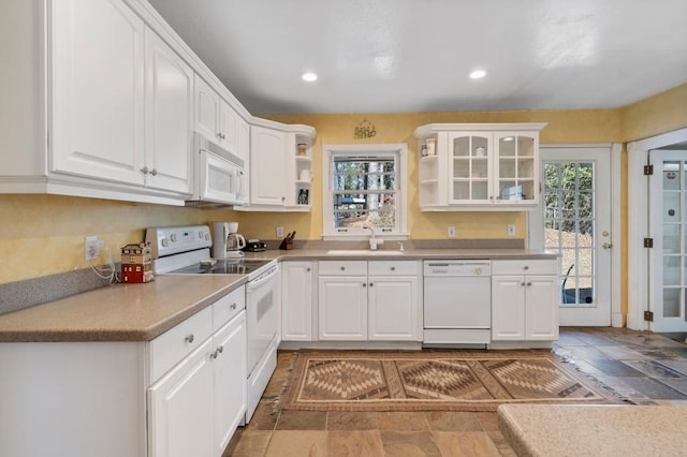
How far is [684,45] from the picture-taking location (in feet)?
7.84

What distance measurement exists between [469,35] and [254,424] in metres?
2.76

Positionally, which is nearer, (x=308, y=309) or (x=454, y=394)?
(x=454, y=394)

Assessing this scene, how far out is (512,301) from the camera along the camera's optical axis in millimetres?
3107

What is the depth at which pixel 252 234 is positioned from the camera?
372 cm

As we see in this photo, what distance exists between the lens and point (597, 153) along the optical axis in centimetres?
372

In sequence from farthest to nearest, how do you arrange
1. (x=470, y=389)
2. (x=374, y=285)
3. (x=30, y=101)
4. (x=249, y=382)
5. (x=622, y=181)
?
1. (x=622, y=181)
2. (x=374, y=285)
3. (x=470, y=389)
4. (x=249, y=382)
5. (x=30, y=101)

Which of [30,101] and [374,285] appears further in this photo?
[374,285]

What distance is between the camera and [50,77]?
1.06 m

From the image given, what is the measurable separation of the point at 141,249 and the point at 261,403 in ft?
4.11

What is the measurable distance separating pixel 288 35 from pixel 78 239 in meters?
1.68

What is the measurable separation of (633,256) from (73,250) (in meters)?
4.73

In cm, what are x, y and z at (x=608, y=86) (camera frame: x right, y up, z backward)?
(235, 126, -309)

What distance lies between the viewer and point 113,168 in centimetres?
134

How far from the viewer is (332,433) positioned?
6.48 ft

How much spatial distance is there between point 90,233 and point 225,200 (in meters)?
0.87

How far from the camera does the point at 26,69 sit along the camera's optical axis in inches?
41.5

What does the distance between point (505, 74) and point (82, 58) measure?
2840mm

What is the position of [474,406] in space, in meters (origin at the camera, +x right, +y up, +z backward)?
(0.85, -1.14, -2.24)

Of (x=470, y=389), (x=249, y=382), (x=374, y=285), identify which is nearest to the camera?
(x=249, y=382)

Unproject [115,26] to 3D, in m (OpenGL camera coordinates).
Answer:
(-0.88, 0.78, -1.34)

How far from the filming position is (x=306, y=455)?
1.81 meters
